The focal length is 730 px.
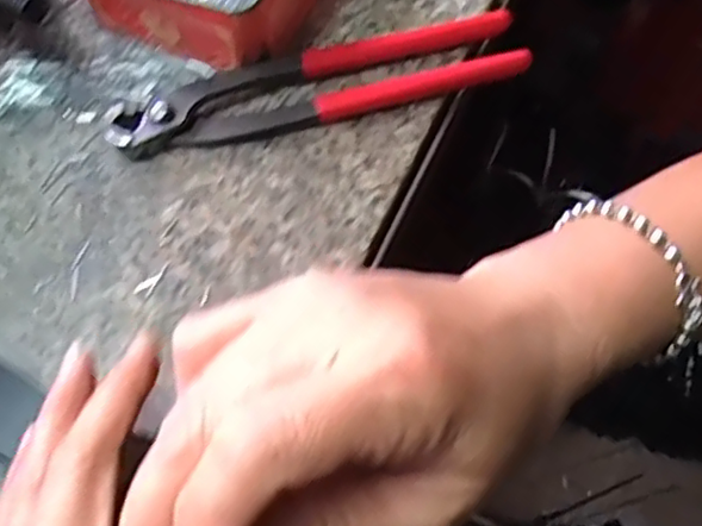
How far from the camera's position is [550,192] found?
995mm

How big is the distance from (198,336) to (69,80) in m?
0.213

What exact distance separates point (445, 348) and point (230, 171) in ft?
0.651

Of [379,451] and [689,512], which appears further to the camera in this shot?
[689,512]

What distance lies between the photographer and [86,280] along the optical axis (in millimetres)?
308

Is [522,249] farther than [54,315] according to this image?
No

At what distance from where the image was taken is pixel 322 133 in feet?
1.121

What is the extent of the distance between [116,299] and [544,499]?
0.891 meters

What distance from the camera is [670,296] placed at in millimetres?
223

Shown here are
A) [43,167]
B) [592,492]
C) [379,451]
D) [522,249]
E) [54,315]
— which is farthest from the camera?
[592,492]

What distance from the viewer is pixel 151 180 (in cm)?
32.9

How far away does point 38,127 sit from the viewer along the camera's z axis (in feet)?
1.110

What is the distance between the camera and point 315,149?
0.340 m

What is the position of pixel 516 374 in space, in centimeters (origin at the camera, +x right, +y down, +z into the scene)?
(4.0, 2.7, 17.9)

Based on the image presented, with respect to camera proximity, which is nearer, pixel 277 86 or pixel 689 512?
pixel 277 86

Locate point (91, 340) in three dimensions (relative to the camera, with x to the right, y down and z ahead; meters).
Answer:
(-0.105, 0.031, 0.294)

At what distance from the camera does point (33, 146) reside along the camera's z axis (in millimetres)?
335

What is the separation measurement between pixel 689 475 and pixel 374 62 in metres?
0.938

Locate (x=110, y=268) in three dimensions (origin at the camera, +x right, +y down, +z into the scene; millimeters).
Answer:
(-102, 2, 310)

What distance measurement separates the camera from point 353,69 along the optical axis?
351mm

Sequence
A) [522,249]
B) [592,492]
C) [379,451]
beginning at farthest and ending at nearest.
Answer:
[592,492]
[522,249]
[379,451]

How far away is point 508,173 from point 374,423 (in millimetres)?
883

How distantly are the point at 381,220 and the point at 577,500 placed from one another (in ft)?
2.852
